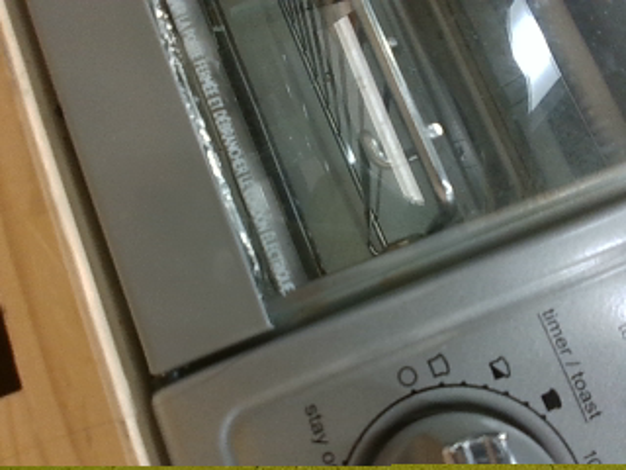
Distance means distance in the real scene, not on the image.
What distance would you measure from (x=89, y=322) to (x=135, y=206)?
2.3 cm

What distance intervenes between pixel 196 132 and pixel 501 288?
0.216ft

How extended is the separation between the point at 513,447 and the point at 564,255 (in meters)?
0.036

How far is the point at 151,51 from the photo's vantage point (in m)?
0.124

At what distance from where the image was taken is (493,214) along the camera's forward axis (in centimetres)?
11.8

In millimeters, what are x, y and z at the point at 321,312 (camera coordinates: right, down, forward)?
(0, 15, 112)

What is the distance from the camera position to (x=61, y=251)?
112 mm

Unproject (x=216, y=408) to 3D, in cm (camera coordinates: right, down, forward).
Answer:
(-1.9, 3.1, 10.6)

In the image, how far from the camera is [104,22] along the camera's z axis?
126mm

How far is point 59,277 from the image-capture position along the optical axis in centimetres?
11.1

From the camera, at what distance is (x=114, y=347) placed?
4.31 inches

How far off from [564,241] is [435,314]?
28 mm

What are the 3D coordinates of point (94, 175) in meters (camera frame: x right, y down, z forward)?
(-0.044, -0.011, 0.117)

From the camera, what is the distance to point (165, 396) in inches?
4.21

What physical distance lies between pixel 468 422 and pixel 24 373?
7.9cm

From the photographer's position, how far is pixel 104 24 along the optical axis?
0.126m

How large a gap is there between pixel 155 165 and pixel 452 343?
6.6 cm

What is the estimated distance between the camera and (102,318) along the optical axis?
111 millimetres
